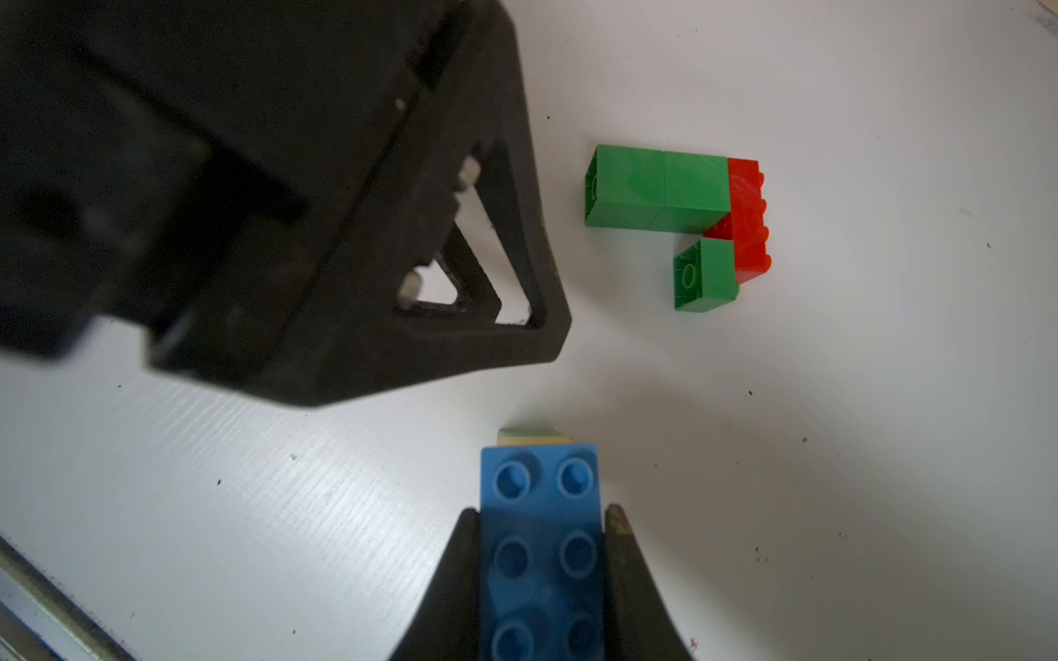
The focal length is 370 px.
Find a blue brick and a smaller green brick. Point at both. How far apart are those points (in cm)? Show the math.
Blue brick: pixel (541, 513), depth ~ 8.6 cm
Smaller green brick: pixel (703, 269), depth ~ 20.1 cm
Offset in the image plane ~ 11.3 cm
Depth offset = 20.1 - 8.6 = 11.5 cm
Straight-line distance = sqrt(offset in the image plane**2 + depth offset**2) = sqrt(11.3**2 + 11.5**2) = 16.1 cm
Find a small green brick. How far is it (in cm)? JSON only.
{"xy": [626, 173], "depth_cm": 20.9}
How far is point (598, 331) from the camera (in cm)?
22.2
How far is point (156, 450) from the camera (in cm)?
18.3
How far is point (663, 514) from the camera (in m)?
0.209
